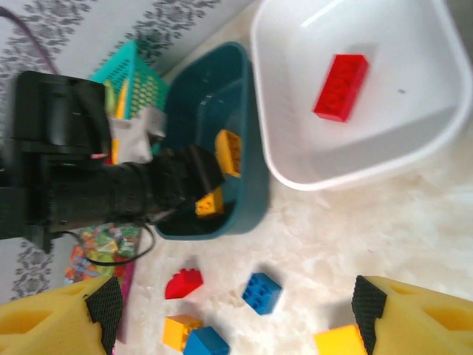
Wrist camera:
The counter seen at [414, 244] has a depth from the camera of 23.9cm.
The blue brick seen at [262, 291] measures 3.6cm across.
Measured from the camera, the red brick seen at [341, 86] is 28.8cm away.
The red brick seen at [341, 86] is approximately 3.5cm in width.
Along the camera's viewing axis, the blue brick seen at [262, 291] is 30.4cm out.
